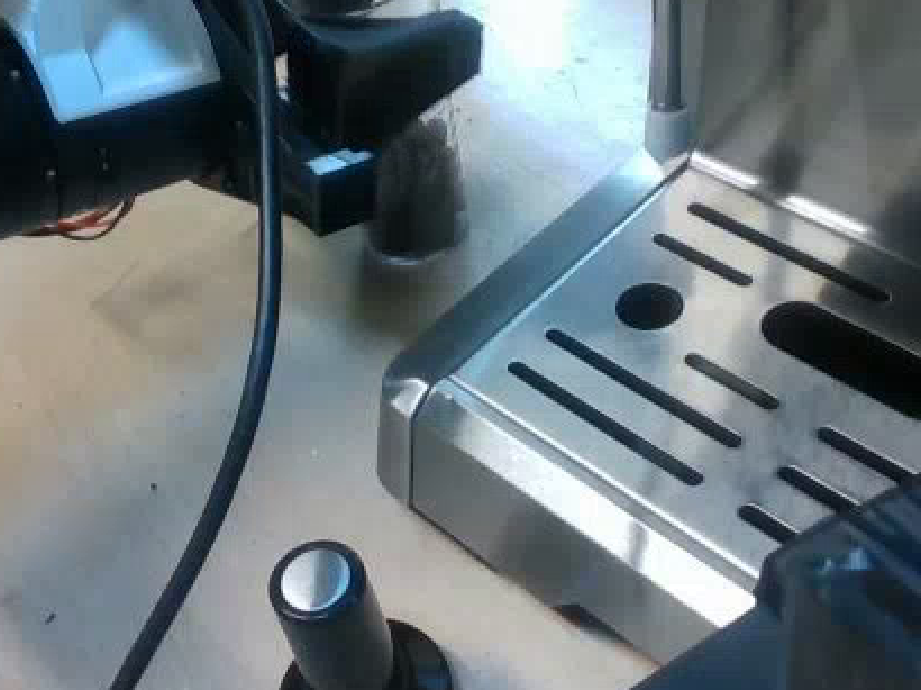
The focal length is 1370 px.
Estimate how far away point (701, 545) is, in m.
0.338
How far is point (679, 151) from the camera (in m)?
0.394
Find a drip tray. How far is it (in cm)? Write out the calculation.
Location: (737, 371)
Edges: (485, 556), (893, 257)
Size in the image = √((893 − 485)² + (556 − 257)²) = 506 px
Physical size ≈ 14.1 cm
Depth = focal length × physical size / size in the image = 1370 × 14.1 / 506 = 38.2 cm
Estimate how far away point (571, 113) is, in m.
0.539
